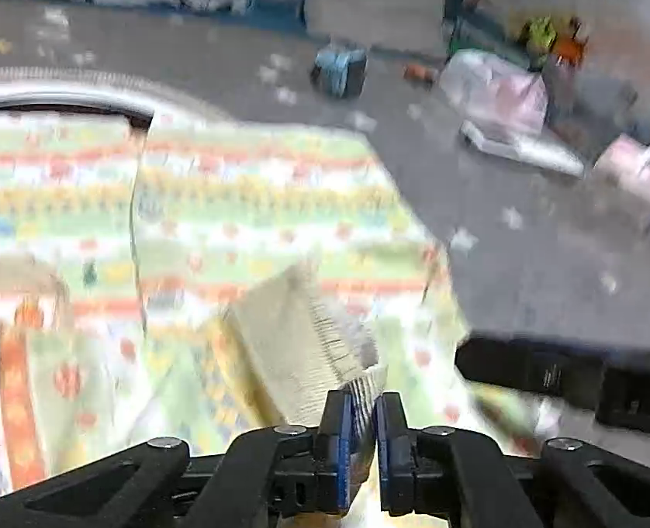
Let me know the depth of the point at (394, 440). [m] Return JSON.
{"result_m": 0.114}

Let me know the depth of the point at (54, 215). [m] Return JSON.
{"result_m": 0.279}

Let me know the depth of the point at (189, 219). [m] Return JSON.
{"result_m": 0.314}

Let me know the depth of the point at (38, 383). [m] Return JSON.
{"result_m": 0.177}

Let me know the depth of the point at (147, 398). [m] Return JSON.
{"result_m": 0.188}

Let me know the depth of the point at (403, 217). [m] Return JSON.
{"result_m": 0.374}

